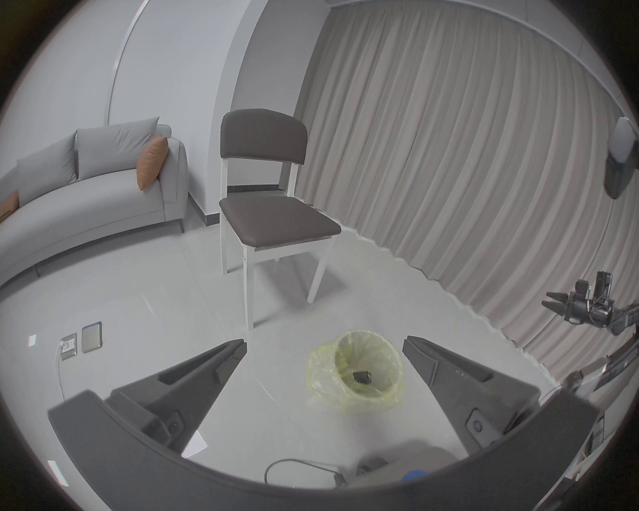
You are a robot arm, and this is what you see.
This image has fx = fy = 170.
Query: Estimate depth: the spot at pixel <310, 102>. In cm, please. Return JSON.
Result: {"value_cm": 166.8}
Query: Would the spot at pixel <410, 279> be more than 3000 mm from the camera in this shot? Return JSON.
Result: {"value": false}
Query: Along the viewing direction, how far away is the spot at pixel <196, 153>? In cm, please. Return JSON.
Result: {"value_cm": 104.8}
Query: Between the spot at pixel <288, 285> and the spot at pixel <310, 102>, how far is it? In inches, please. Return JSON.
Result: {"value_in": 85.3}
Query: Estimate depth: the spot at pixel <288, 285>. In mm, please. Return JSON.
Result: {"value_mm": 945}
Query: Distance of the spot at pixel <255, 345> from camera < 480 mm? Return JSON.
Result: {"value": false}
